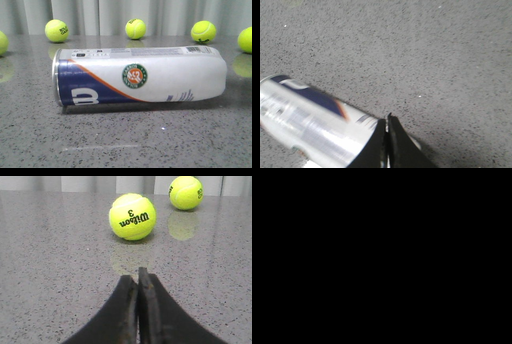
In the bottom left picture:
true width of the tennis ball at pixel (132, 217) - 7 cm
